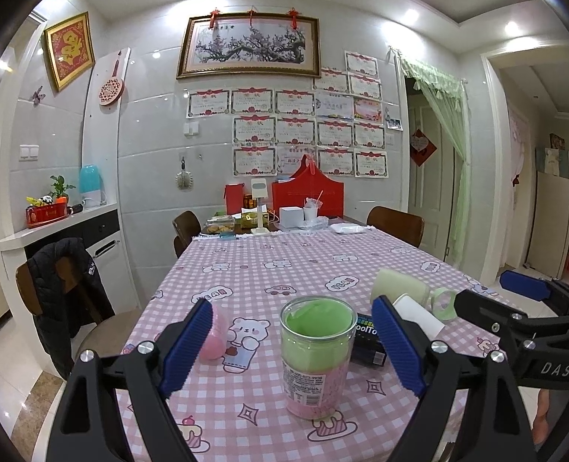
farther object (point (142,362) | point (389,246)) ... Point (389,246)
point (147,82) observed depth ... 111.4 cm
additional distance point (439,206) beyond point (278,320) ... 166.5 cm
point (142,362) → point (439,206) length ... 264.5 cm
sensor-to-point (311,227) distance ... 102.5 cm
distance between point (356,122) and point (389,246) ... 106.0 cm
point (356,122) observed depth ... 143.6 cm
